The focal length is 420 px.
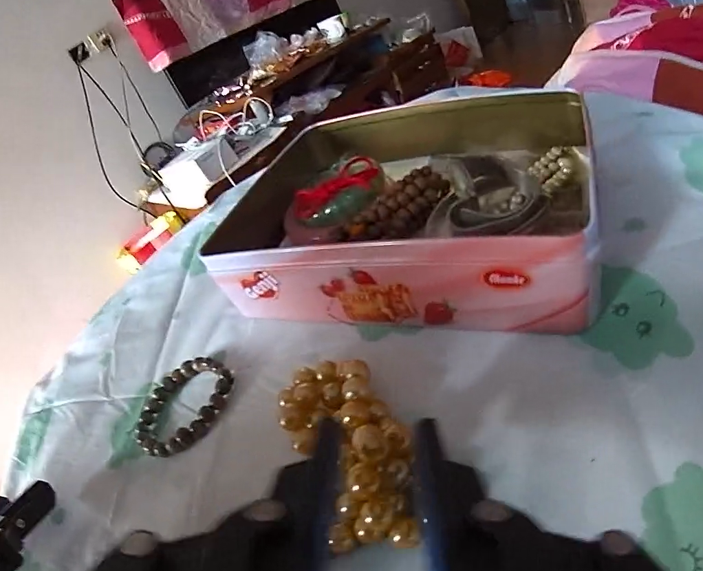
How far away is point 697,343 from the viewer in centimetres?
11.8

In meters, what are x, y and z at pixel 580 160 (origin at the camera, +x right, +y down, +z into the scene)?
(0.137, -0.079, 0.221)

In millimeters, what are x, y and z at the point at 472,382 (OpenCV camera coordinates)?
(46, 37, 154)

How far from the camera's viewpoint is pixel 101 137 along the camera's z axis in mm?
1229

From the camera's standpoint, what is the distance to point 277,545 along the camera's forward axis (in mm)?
70

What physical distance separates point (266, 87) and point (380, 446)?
4.346ft

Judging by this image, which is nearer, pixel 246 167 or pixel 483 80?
pixel 246 167

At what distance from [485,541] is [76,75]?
5.356 ft

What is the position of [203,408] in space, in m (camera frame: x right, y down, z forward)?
(-0.074, 0.060, 0.193)

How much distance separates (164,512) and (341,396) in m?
0.104

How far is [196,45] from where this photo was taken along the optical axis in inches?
48.82

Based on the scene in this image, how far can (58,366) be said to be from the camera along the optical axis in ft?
0.993

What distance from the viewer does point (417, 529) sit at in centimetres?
11.6

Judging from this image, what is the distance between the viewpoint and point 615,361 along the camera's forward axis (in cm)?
13.2

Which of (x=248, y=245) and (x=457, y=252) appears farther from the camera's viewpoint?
(x=248, y=245)

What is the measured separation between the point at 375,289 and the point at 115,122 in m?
1.492

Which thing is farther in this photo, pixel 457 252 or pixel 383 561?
pixel 457 252

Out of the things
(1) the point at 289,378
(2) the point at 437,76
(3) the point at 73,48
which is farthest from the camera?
(2) the point at 437,76

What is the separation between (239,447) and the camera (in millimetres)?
174

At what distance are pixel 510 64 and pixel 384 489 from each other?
274.1cm

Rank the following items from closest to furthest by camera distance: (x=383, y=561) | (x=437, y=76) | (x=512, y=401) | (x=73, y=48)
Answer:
(x=383, y=561)
(x=512, y=401)
(x=73, y=48)
(x=437, y=76)

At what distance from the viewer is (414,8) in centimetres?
219.2

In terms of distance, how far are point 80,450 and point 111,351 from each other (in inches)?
3.20
